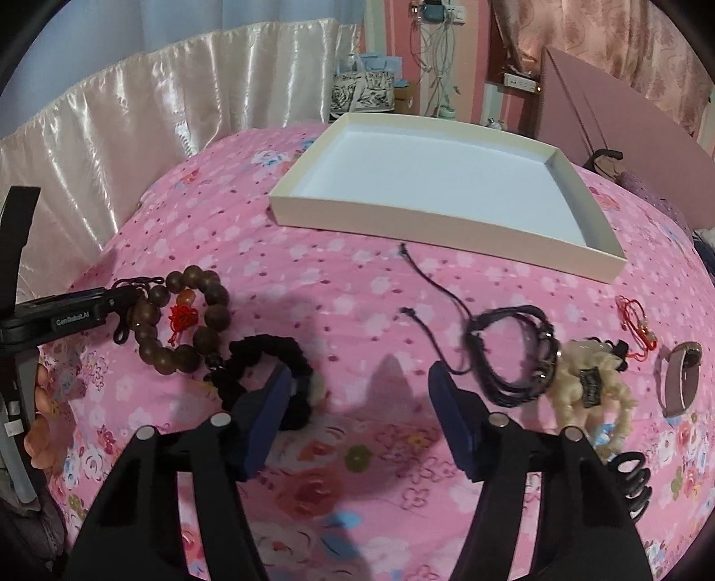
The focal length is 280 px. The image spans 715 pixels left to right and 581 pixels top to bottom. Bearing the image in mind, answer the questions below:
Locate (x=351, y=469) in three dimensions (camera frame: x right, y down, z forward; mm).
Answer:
(-3, 93, 125)

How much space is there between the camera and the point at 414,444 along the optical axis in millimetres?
131

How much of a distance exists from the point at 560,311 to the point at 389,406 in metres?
0.152

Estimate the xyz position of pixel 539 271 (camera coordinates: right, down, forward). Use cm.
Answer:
(15.5, -1.9, 19.8)

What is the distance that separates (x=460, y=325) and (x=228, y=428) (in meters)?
0.152

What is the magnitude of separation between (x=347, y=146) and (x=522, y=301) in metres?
0.298

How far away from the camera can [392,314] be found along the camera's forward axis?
183 millimetres

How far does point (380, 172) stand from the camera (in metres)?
0.292

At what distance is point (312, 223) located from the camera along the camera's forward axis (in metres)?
0.235

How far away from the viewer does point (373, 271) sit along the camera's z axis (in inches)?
8.15

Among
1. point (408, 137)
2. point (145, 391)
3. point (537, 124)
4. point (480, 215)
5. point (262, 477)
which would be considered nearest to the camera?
point (262, 477)

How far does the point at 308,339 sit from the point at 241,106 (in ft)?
1.942

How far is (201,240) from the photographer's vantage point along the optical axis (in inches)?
9.03

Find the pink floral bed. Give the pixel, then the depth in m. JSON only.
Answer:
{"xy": [348, 286], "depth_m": 0.199}

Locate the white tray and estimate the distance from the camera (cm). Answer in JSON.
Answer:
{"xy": [446, 236], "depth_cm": 20.8}

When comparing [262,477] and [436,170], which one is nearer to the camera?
[262,477]

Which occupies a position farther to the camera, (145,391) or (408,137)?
(408,137)

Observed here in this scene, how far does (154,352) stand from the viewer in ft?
0.518

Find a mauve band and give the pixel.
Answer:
[679,380]

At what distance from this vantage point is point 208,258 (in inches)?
8.87
